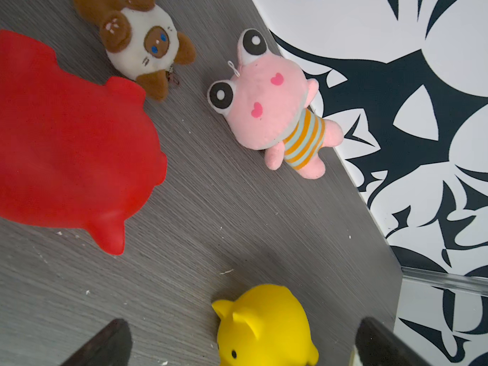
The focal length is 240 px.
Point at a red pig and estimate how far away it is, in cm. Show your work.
Position in the image: (50, 140)
Edge pixels: (21, 223), (84, 80)
Apparent span = √((84 − 21)² + (223 − 80)²) = 156 px
Real span ≈ 8.7 cm
Depth = focal length × real span / apparent span = 240 × 8.7 / 156 = 13.4 cm
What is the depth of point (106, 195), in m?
0.15
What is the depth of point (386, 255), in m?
0.73
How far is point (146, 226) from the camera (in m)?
0.25
